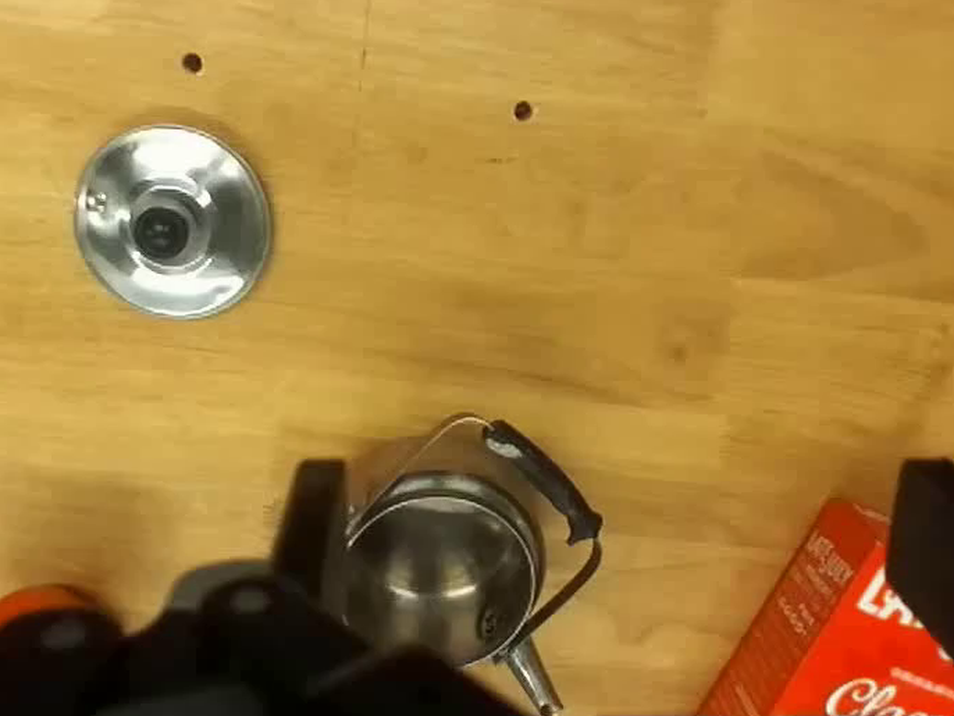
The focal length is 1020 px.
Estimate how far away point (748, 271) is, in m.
0.528
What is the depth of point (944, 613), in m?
0.146
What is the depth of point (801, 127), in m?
0.505
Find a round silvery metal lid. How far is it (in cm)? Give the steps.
Position in the image: (171, 216)
Edge pixels: (74, 221), (270, 221)
Apparent size = 270 - 74 = 196 px
Actual size ≈ 9.5 cm
Distance = focal length * actual size / apparent size = 1020 * 9.5 / 196 = 49.4 cm
